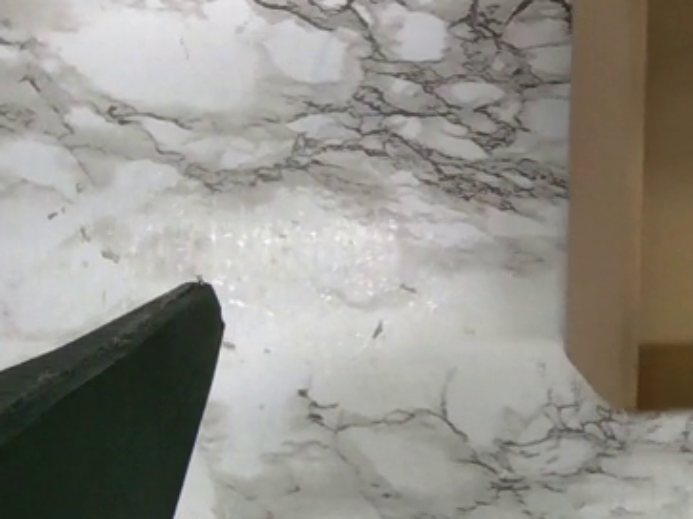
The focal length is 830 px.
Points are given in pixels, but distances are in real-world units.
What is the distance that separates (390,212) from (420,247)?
18 mm

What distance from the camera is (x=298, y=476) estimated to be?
1.050ft

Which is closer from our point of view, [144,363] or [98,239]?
[144,363]

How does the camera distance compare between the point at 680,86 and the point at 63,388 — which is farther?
the point at 680,86

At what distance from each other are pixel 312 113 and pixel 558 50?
0.102m

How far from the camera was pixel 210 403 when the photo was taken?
1.059 feet

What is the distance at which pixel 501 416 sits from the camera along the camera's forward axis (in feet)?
1.042

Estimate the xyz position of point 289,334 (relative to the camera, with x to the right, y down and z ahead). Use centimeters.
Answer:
(-2.0, 2.8, 32.3)

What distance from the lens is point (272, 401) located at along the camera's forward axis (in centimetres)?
32.2

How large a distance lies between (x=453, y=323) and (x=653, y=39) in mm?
131

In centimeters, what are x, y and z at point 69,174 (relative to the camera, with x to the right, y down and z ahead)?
(-10.0, -3.2, 33.0)

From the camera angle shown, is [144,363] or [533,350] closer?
[144,363]

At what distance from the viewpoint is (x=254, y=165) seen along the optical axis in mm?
327

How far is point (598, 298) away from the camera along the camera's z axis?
268 millimetres

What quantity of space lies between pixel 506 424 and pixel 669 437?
6.5 cm

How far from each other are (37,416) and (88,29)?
0.864 feet

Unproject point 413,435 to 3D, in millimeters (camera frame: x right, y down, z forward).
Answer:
(26, 66, 319)

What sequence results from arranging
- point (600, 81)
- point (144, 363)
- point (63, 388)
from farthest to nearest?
point (600, 81)
point (144, 363)
point (63, 388)

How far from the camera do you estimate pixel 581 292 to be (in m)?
0.292

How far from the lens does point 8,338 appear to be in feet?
1.074

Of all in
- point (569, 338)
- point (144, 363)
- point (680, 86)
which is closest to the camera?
point (144, 363)

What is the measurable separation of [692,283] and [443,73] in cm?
12.8

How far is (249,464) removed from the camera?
32.1cm
